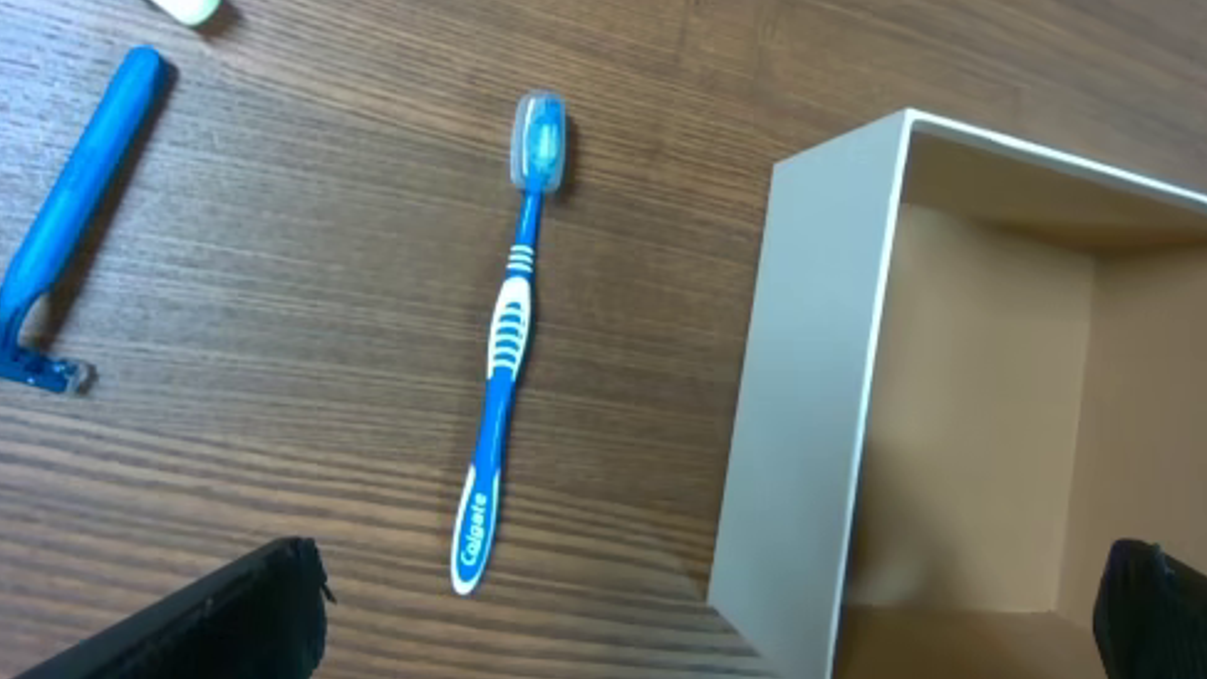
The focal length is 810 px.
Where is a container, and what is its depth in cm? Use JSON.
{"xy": [1024, 330], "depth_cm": 38.5}
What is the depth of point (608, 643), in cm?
31.4
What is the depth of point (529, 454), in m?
0.306
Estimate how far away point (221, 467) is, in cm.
27.2
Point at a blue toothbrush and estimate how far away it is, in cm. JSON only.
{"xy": [541, 115], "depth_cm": 28.9}
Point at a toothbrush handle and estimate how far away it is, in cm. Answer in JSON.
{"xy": [511, 313], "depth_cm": 29.3}
